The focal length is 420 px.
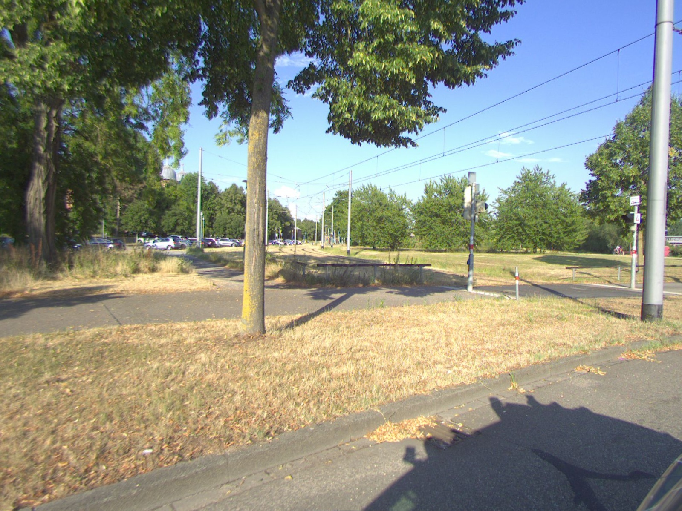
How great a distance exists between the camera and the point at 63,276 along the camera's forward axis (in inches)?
457

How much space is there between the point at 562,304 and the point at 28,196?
14784 mm

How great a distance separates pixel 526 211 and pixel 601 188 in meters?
24.0

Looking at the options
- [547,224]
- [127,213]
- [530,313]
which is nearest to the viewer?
[530,313]

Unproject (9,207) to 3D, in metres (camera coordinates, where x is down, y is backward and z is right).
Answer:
(-1.90, -17.59, -13.58)

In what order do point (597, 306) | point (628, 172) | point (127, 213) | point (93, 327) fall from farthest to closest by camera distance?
point (127, 213) → point (628, 172) → point (597, 306) → point (93, 327)

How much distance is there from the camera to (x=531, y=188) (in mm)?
49418

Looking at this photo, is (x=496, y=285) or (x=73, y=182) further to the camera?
(x=73, y=182)

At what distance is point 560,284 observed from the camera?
56.0ft

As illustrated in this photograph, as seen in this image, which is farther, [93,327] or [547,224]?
[547,224]

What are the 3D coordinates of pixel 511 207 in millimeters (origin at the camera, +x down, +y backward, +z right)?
(-5113, -46584, 18945)

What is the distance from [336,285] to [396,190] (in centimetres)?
4519

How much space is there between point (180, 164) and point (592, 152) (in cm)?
2117

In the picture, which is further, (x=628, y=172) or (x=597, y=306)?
(x=628, y=172)

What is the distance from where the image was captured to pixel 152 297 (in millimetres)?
9424

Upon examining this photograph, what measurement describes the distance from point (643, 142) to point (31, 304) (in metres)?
24.9

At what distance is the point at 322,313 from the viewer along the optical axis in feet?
27.4

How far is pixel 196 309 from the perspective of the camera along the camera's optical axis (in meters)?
8.40

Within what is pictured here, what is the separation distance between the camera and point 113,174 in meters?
18.6

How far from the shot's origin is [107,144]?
18270mm

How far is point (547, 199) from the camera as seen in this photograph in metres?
45.7

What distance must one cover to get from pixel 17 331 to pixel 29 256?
234 inches

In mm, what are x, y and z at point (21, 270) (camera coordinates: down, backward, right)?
(369, -10923, -8121)
